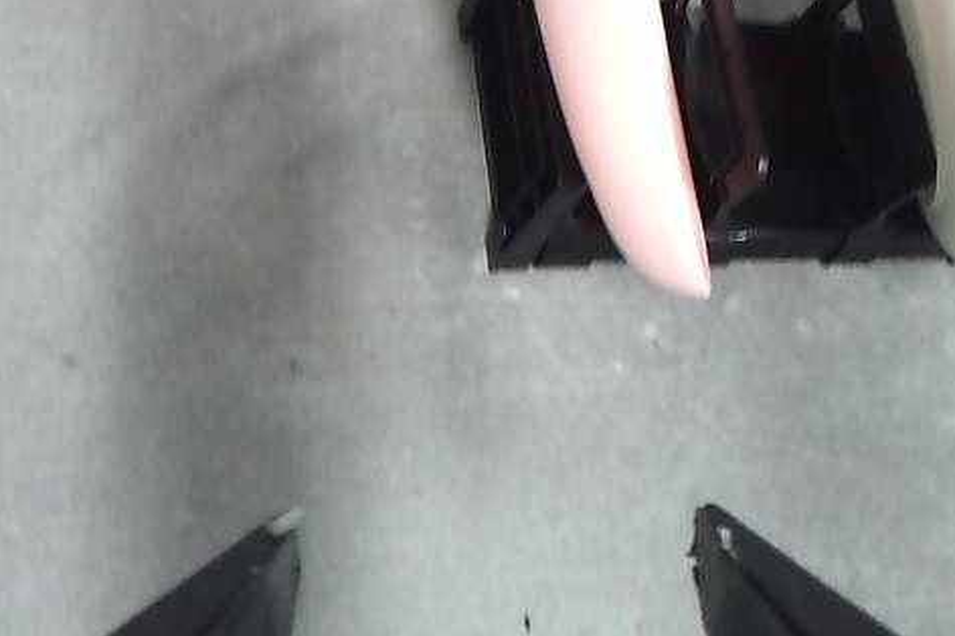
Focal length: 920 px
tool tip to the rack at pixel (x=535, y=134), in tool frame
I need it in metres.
Right: 0.011 meters; up: 0.019 meters; forward: 0.216 meters
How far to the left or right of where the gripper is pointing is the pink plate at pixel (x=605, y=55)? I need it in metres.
Right: 0.026 meters
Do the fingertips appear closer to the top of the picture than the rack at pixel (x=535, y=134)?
No
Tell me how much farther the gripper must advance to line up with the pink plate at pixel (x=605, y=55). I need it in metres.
0.138 meters
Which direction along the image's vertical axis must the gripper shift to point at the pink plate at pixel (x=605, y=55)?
Up
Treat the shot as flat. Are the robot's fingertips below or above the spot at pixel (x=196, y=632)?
Above
